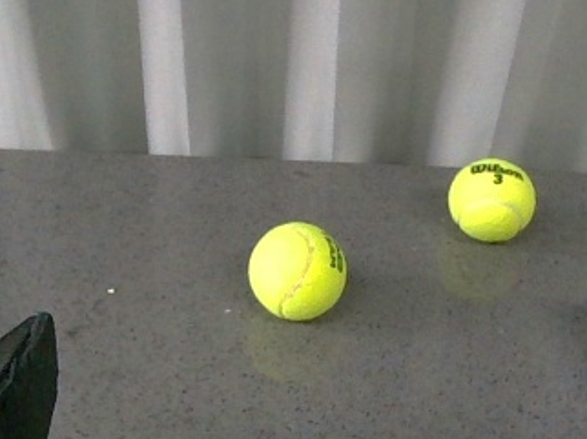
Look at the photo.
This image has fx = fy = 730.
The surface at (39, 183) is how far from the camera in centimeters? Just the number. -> 64.7
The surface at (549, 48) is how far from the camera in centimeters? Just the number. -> 65.5
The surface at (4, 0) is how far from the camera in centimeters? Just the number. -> 61.3
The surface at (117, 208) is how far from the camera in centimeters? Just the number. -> 61.9
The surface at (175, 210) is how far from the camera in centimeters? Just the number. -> 62.2
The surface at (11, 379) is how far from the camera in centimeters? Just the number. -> 8.4
